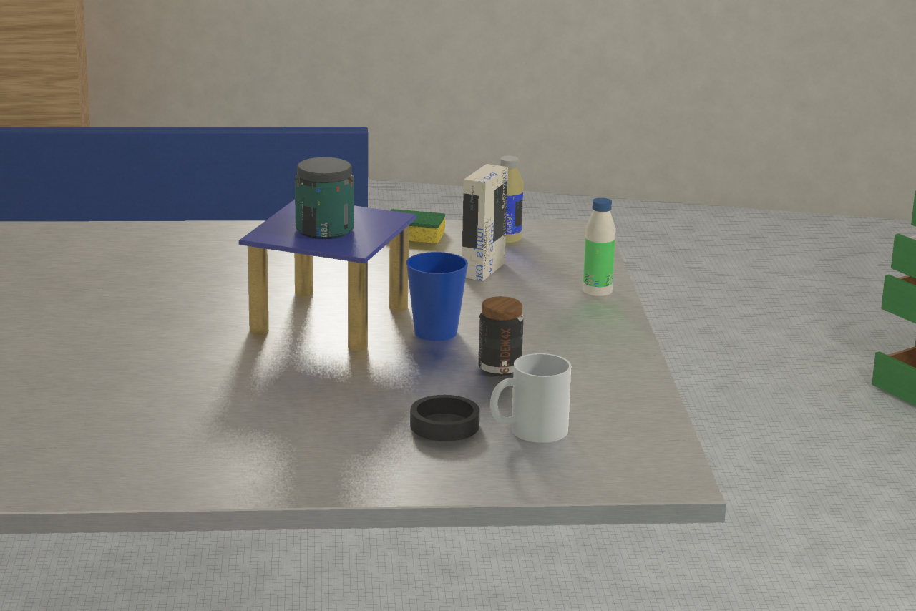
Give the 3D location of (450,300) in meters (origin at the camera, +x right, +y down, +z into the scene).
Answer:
(-0.011, -0.008, 2.749)

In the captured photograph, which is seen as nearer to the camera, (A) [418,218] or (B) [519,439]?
(B) [519,439]

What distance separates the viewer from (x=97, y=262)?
3045 mm

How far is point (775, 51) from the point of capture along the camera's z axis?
16.582 ft

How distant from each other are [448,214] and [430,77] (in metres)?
0.41

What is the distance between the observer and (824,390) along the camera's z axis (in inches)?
161.94

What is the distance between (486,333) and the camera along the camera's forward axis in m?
2.64

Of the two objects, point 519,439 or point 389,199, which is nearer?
point 519,439

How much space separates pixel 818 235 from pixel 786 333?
0.70 meters

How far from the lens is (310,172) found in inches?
106.42

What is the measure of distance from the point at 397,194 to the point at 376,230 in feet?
8.20

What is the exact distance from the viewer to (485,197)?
294.8cm

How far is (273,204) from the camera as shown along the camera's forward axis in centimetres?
442.6

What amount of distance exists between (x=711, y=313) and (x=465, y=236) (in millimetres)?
1641

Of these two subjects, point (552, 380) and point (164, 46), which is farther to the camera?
point (164, 46)

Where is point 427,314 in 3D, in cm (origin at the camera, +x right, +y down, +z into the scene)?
(-4.5, 1.3, 275.7)

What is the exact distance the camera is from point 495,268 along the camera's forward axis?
3.04 m

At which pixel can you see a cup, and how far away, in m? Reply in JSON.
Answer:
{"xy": [436, 293], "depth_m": 2.737}
